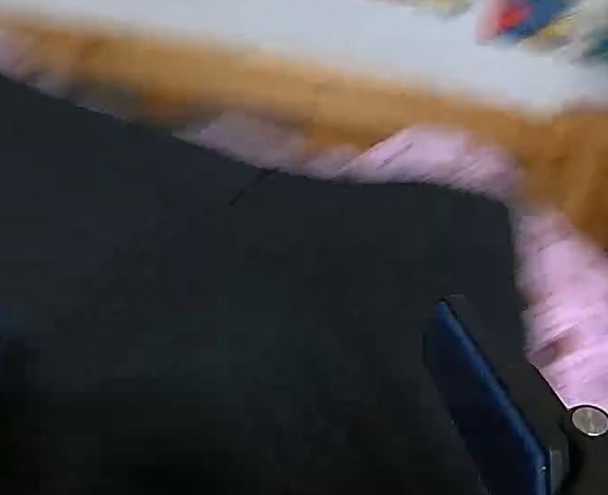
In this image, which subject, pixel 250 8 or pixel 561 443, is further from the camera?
pixel 250 8

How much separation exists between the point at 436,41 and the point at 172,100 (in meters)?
0.32

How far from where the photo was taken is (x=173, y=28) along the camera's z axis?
24.64 inches

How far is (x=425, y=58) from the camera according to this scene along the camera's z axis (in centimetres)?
63.6

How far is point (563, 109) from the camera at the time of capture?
0.64 metres

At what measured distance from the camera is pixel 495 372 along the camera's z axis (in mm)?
92

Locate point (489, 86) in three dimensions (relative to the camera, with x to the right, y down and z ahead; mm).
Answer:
(235, -188, 652)

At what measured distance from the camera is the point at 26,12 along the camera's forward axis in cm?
61.3

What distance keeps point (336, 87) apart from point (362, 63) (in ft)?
0.25

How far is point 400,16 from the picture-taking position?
24.07 inches

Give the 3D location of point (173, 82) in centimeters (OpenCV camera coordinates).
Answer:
(-14.4, -18.3, 59.6)

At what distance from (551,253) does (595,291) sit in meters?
0.04

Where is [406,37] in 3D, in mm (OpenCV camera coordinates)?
(127, -241, 624)

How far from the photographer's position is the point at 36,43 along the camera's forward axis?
0.57m

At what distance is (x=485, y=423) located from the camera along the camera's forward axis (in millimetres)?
92

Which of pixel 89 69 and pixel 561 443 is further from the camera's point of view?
pixel 89 69

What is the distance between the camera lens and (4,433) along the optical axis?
0.10 m

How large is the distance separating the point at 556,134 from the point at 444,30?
0.596 ft

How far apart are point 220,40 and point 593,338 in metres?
0.53

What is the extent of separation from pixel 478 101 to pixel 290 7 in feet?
0.80
